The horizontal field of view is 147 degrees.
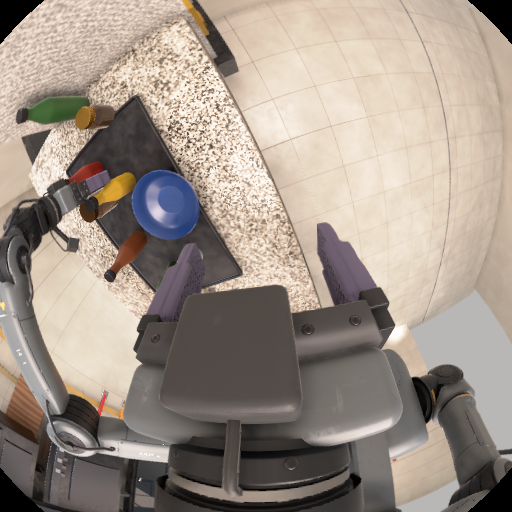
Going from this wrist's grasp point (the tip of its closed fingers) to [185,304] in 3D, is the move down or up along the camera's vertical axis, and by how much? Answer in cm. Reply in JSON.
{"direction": "down", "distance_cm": 2.1}

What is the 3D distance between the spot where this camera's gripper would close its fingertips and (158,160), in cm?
40.5

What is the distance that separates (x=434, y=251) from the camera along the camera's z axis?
1643 mm

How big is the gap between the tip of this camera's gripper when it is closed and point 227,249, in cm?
39.3

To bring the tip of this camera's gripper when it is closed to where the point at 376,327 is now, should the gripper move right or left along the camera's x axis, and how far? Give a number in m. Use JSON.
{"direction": "right", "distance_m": 0.041}

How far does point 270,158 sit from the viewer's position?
1.221 metres

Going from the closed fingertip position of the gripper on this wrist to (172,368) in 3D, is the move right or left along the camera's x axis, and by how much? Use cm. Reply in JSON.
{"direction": "left", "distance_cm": 2.1}

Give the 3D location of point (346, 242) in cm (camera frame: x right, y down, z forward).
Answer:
(5.7, -0.9, 11.8)

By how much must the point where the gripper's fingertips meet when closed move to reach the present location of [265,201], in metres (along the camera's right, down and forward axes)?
(0.022, -0.128, 0.324)

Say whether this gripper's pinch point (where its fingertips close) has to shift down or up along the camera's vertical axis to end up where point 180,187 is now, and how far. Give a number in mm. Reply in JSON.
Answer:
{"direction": "up", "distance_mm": 157}

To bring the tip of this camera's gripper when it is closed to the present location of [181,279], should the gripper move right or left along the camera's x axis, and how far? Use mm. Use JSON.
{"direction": "left", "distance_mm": 48}

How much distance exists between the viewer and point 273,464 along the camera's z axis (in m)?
0.028

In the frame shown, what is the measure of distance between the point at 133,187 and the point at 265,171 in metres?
0.330

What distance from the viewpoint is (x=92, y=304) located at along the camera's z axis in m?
1.540

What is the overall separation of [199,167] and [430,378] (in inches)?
28.84

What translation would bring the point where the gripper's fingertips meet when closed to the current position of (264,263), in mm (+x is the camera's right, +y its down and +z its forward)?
(24, 29, 436)

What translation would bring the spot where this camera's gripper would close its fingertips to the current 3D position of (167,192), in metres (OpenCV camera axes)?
(-0.220, -0.150, 0.287)

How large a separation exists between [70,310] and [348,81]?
292.1cm

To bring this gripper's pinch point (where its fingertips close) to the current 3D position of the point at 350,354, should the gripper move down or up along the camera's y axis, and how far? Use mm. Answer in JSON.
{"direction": "down", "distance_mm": 38}

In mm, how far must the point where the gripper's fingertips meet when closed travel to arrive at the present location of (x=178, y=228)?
386
